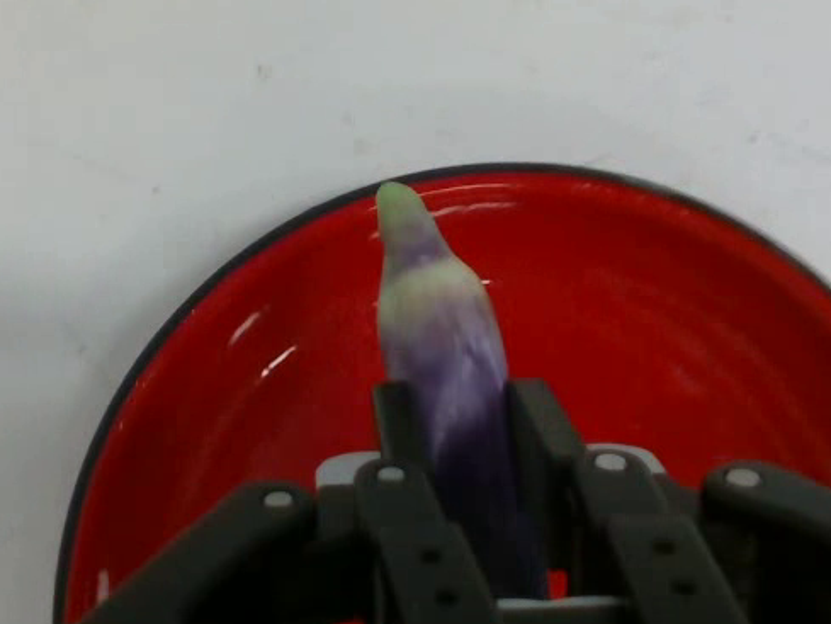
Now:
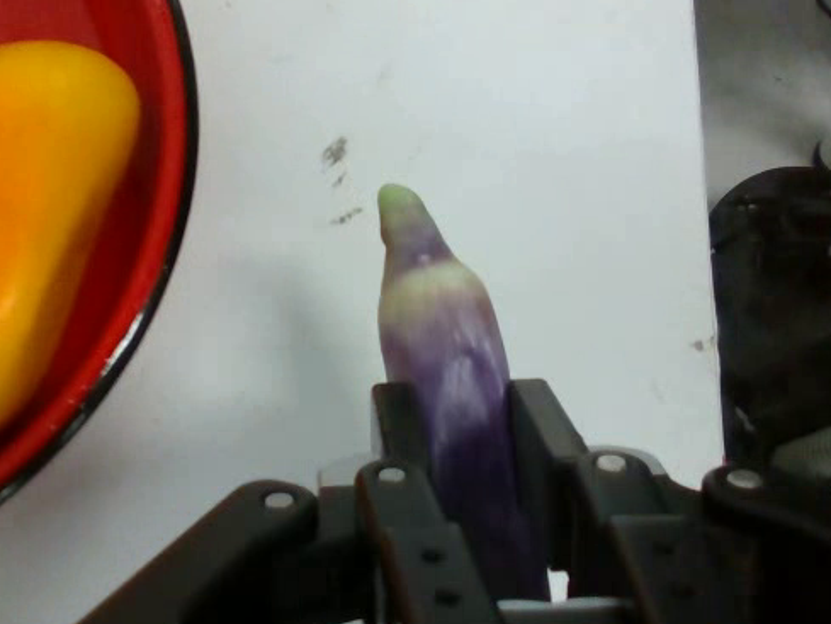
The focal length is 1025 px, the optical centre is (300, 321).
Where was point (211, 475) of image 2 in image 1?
out of view
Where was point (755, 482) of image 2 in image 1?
on the gripper
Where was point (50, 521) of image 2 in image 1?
out of view
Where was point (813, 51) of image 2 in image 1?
out of view
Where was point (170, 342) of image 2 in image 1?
out of view
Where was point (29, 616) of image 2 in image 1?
out of view
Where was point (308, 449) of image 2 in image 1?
out of view
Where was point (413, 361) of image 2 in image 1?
moved
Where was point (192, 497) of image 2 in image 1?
out of view
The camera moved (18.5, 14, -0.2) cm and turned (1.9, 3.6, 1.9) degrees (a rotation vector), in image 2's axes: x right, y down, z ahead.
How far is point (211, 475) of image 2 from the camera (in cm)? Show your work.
Same point in image 1: out of view, so can't triangulate
Depth ≈ 28.0 cm
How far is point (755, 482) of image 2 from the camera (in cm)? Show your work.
Same point in image 1: it moves with the camera, so can't triangulate
Depth ≈ 15.0 cm
